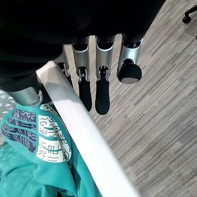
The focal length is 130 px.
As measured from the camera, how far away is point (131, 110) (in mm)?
1071

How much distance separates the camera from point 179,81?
3.022ft

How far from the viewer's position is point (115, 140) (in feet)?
3.332

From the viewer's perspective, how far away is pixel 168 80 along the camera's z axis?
991 millimetres

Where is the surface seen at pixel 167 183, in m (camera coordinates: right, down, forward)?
(0.353, 0.437, 0.670)

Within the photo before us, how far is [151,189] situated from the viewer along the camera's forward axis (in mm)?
695

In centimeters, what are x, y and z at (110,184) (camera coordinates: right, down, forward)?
(0.8, 5.9, 8.8)

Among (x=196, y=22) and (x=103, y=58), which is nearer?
(x=103, y=58)

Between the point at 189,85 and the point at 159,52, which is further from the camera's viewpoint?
the point at 159,52

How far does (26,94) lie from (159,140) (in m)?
0.876

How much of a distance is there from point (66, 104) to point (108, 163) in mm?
52

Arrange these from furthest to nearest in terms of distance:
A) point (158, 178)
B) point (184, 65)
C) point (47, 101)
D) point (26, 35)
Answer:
point (184, 65), point (158, 178), point (47, 101), point (26, 35)

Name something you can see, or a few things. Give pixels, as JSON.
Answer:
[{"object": "patterned cloth", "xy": [43, 135]}]

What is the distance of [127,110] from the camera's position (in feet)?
3.605

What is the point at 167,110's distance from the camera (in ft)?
2.844

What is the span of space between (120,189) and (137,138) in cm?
87.9

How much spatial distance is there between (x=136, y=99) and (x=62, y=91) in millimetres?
1050

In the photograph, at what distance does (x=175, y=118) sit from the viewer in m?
0.812
